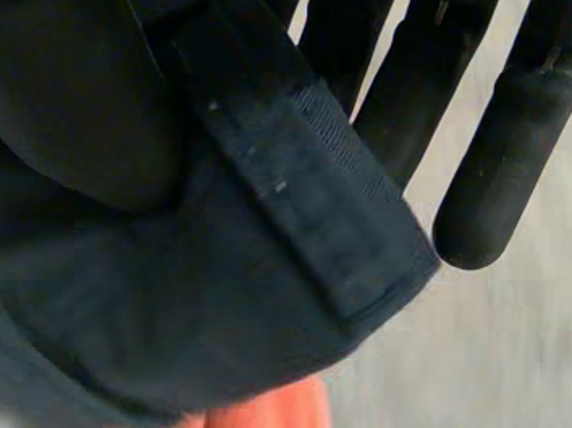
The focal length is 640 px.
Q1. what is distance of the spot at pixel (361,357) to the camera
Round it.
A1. The spot at pixel (361,357) sits about 68 centimeters away.

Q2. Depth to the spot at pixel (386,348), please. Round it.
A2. About 67 centimeters from the camera.

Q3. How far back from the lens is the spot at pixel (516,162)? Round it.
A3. Depth: 13 centimeters.

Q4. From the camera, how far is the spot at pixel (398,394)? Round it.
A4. 68 centimeters from the camera.

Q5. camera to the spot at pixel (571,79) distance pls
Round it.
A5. I'd say 12 centimeters.

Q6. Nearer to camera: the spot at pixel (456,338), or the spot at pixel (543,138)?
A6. The spot at pixel (543,138) is closer.

